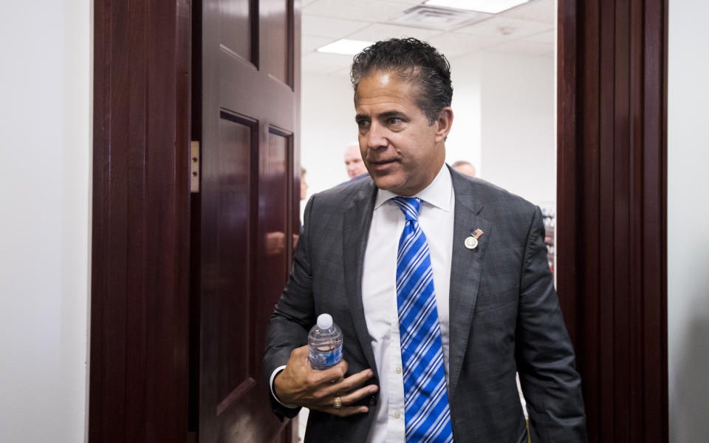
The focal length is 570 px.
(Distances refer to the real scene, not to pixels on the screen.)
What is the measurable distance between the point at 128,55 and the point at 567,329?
3.81ft

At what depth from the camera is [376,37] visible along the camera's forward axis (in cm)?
540

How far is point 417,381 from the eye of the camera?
1.13 m

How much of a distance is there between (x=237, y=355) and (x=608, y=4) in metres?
1.27

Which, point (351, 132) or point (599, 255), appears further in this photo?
point (351, 132)

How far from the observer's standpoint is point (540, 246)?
1.21 meters

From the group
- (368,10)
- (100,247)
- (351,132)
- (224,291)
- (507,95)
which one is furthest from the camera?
(351,132)

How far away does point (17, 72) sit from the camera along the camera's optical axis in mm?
1117

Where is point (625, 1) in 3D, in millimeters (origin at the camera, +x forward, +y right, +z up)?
(1243, 595, 484)

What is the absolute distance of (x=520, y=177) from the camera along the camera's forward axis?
20.4 feet

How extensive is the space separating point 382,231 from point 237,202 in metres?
0.46

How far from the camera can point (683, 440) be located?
1234mm

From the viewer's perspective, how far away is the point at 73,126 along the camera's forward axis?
1.15 metres

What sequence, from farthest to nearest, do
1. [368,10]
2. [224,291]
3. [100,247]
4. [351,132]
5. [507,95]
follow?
[351,132], [507,95], [368,10], [224,291], [100,247]

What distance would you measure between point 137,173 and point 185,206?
0.38 feet

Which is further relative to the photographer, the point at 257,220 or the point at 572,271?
the point at 257,220

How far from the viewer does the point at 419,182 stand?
4.00 ft

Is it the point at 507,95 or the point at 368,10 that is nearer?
the point at 368,10

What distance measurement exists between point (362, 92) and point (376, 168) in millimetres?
165

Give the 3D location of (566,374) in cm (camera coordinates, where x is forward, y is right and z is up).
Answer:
(117, 44, -32)

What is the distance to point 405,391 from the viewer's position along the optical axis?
114 centimetres

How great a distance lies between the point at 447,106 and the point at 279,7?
0.86 metres

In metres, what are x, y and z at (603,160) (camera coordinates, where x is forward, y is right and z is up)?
(1.29, 0.57, 0.14)
